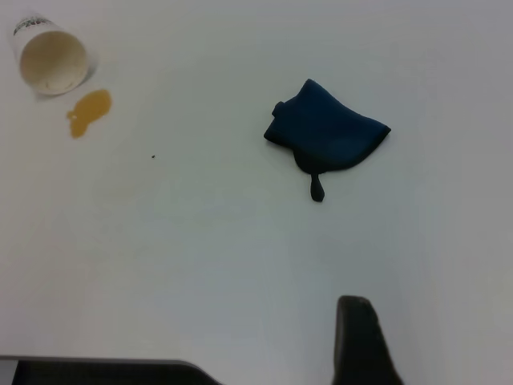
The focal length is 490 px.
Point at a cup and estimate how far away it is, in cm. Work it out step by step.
Pixel: (50, 58)
Opposite edges: (29, 85), (63, 30)
Span in the image = sqrt((63 - 29)**2 + (85 - 30)**2) = 65 px
Physical span ~ 8.3 cm
Depth = focal length * physical span / span in the image = 490 * 8.3 / 65 = 62.6 cm
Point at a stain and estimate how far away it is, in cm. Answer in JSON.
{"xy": [89, 112], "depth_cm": 64.3}
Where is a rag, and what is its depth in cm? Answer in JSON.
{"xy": [325, 135], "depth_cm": 58.3}
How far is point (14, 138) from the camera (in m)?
0.628
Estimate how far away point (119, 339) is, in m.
0.482
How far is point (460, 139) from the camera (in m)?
0.582
